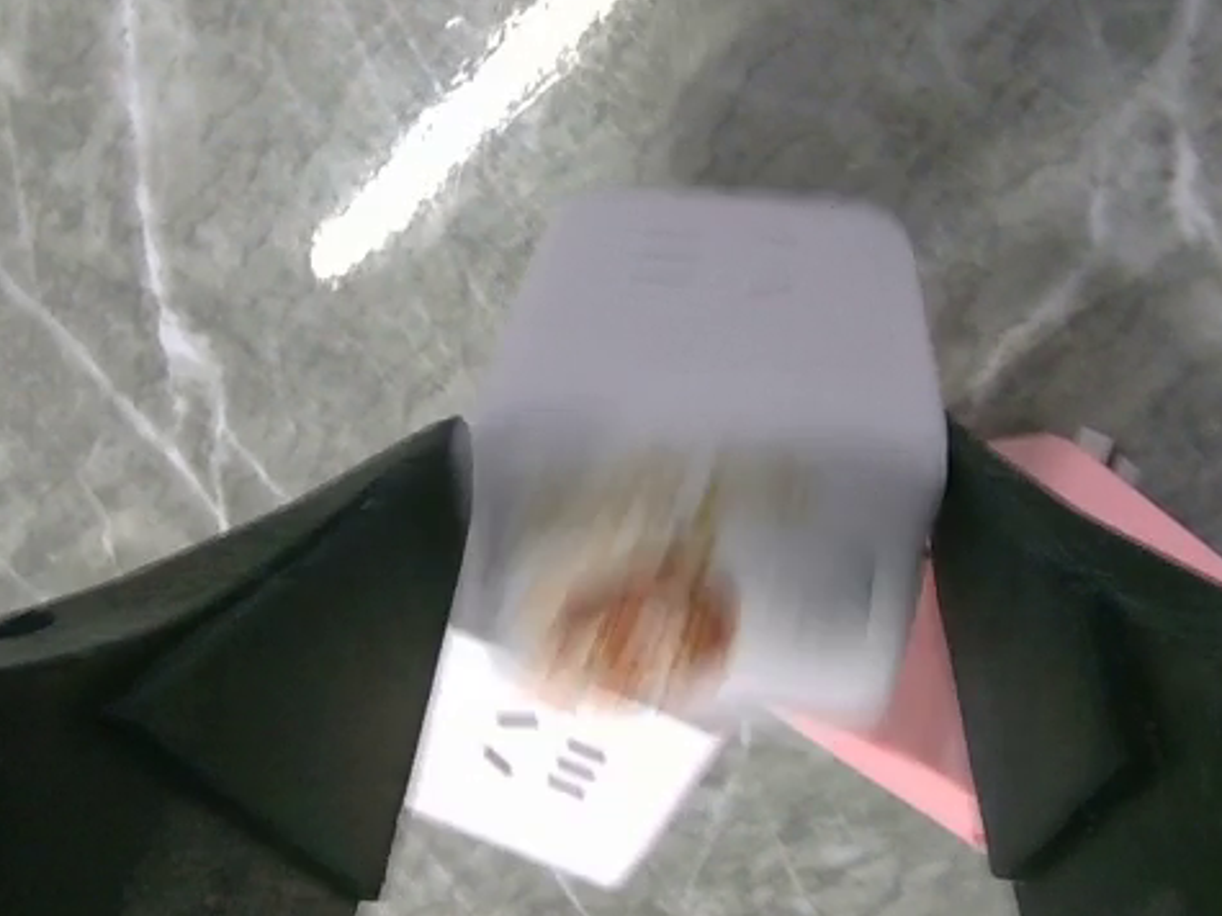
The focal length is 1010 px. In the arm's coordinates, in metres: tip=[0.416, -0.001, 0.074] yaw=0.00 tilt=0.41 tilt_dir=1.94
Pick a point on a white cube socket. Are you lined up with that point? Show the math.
White cube socket: at (695, 322)
Where the gripper would land: (694, 450)
Gap right in the picture ≈ 0.001 m
Gap up in the picture ≈ 0.022 m
Picture right, in the arm's axes = (cos(yaw), sin(yaw)) = (cos(0.00), sin(0.00)) = (1.000, 0.000)
Picture up, in the arm's axes = (-sin(yaw), cos(yaw)) = (0.000, 1.000)
Move = gap right * picture right + gap up * picture up = 0.001 * (1.000, 0.000) + 0.022 * (0.000, 1.000) = (0.001, 0.022) m
Goal = tip + move = (0.416, -0.001) + (0.001, 0.022) = (0.417, 0.021) m
Length of the move = sqrt(0.001^2 + 0.022^2) = 0.022 m
Lined up (within 0.02 m)? 0.022 >= 0.02, so no
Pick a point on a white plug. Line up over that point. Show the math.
White plug: at (574, 791)
Where the gripper would land: (694, 450)
Gap right in the picture ≈ -0.026 m
Gap up in the picture ≈ -0.085 m
Picture right, in the arm's axes = (cos(yaw), sin(yaw)) = (cos(0.00), sin(0.00)) = (1.000, 0.000)
Picture up, in the arm's axes = (-sin(yaw), cos(yaw)) = (0.000, 1.000)
Move = gap right * picture right + gap up * picture up = -0.026 * (1.000, 0.000) + (-0.085) * (0.000, 1.000) = (-0.026, -0.085) m
Goal = tip + move = (0.416, -0.001) + (-0.026, -0.085) = (0.390, -0.086) m
Length of the move = sqrt((-0.026)^2 + (-0.085)^2) = 0.089 m
Lined up before moving (within 0.02 m)? 0.089 >= 0.02, so no
